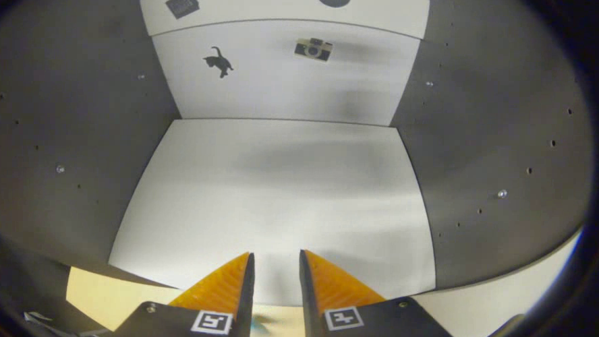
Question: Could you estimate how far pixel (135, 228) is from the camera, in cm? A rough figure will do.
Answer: approximately 19 cm

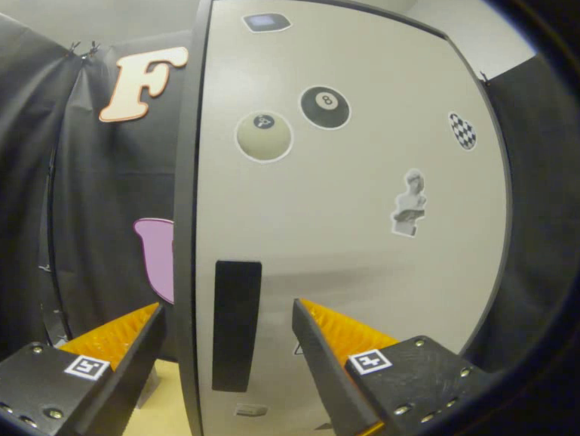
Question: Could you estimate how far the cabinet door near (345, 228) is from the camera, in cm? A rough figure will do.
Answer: approximately 19 cm

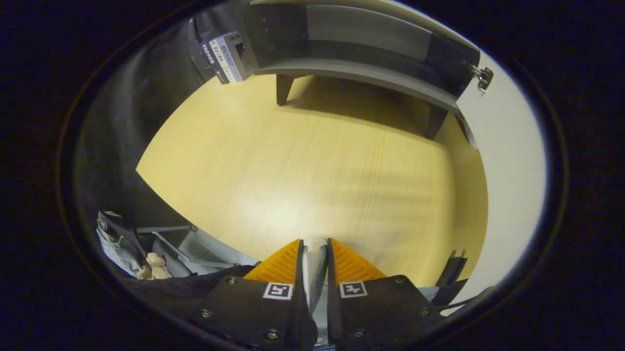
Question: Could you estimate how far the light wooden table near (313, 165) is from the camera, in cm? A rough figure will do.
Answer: approximately 25 cm

